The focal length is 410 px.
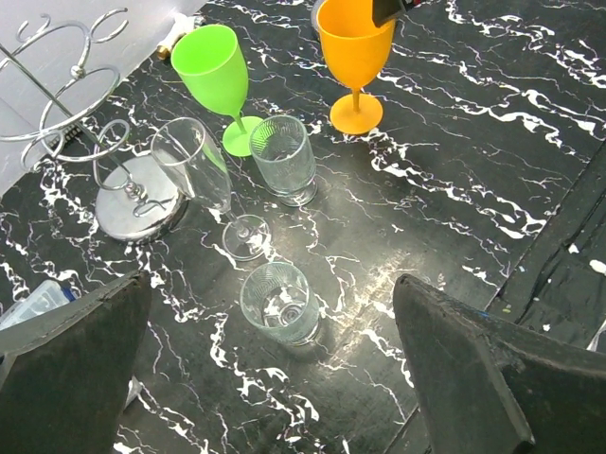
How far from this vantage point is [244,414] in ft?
1.471

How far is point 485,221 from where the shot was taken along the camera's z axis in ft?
1.632

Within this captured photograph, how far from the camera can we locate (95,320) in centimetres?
10.1

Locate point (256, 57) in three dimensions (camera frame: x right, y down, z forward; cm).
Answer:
(-8.1, -29.0, 69.5)

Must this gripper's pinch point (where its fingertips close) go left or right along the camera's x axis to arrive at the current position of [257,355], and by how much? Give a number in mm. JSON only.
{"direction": "left", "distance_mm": 42}

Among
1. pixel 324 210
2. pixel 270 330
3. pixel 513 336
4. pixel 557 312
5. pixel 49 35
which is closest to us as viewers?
pixel 513 336

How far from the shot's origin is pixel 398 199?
0.530 meters

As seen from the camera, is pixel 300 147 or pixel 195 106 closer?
pixel 300 147

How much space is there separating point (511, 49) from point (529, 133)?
149 millimetres

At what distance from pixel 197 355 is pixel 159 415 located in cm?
8.0

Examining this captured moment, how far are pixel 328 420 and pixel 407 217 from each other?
25.5cm

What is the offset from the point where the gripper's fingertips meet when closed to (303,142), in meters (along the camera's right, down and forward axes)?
(0.012, -0.112, 0.305)

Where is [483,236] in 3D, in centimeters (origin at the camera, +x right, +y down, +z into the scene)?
(20.9, 1.2, 49.0)

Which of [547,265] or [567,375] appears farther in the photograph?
[547,265]

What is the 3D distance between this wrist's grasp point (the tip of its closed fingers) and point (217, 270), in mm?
398

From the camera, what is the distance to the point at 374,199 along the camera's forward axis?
536mm

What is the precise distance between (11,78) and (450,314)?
73.3 cm

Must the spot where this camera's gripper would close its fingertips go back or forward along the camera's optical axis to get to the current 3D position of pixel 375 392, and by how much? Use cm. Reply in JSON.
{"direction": "forward", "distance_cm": 28.8}

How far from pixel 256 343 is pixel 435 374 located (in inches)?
15.40

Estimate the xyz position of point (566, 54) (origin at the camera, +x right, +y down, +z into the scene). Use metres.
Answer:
(0.360, -0.236, 0.580)

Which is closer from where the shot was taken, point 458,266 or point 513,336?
point 513,336

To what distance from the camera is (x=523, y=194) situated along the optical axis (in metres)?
0.504

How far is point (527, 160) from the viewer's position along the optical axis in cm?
52.2

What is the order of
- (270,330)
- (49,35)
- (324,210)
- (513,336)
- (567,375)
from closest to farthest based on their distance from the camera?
(567,375), (513,336), (270,330), (324,210), (49,35)

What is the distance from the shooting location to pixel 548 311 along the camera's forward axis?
0.446m

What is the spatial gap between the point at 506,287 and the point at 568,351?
0.420m

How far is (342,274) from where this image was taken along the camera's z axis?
50.0cm
